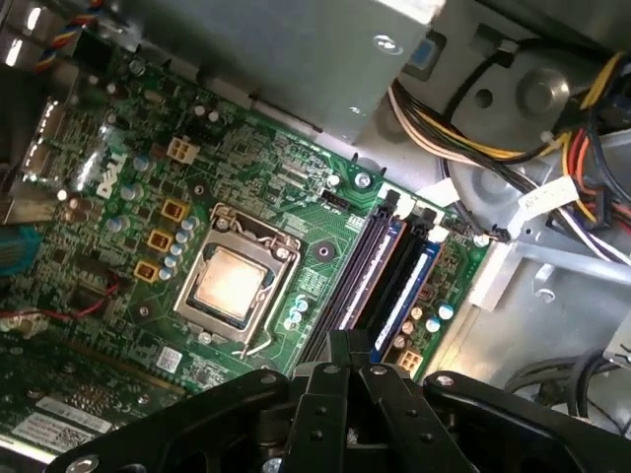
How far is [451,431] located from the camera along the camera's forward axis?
0.347ft

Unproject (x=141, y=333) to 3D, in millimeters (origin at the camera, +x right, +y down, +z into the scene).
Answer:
(-99, 52, 219)

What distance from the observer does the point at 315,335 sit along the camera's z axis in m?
0.213

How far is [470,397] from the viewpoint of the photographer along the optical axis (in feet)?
0.340

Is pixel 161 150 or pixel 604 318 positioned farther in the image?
pixel 604 318

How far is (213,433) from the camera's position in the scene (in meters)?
0.093

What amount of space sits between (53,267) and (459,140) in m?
0.233

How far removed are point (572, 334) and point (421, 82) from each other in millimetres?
176

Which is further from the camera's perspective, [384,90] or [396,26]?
[384,90]

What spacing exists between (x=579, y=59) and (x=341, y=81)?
0.556 feet

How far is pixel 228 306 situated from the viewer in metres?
0.212

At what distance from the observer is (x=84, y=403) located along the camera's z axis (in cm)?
17.8

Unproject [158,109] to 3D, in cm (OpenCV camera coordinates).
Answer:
(-8.4, -6.9, 20.5)

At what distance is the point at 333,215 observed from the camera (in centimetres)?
21.1

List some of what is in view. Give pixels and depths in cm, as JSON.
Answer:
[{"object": "processor socket", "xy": [237, 286], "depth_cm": 21.0}, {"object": "motherboard", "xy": [118, 206], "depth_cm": 21.1}, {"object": "thin dark stick", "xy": [376, 271], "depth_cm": 19.4}]

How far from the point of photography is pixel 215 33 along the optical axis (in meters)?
0.130

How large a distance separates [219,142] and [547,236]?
0.188 meters
